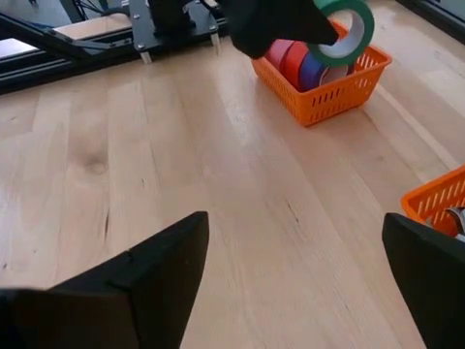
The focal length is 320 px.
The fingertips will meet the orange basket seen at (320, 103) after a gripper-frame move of 4 cm right, 1 cm up and 23 cm forward.
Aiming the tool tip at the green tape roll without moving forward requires 6 cm right and 6 cm up.
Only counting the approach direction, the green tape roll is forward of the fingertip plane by 22 cm.
